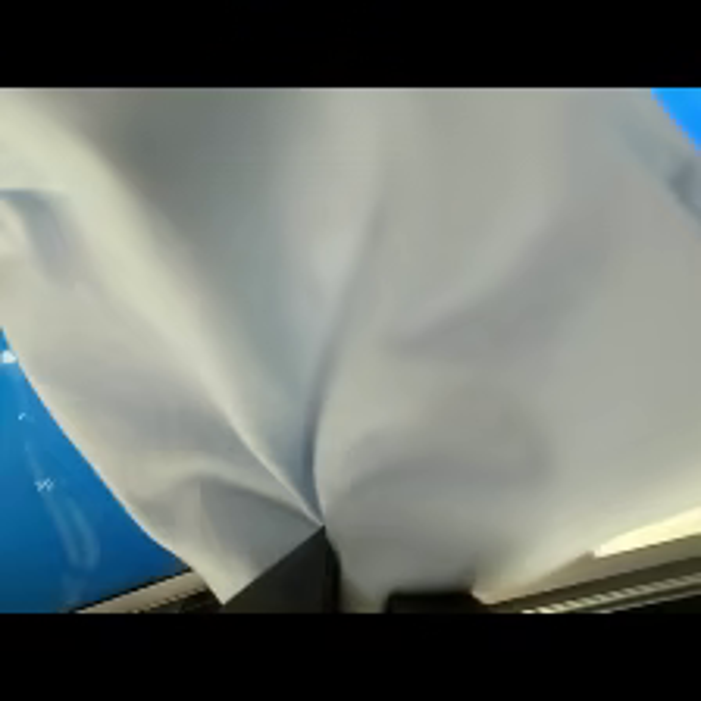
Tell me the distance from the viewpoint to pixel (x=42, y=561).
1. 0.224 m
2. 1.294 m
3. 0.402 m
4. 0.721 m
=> 3
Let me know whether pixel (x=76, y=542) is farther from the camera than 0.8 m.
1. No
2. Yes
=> 1
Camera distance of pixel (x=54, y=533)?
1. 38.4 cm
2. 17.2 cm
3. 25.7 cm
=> 1
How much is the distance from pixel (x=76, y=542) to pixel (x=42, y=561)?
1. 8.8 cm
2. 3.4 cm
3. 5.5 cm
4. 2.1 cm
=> 2
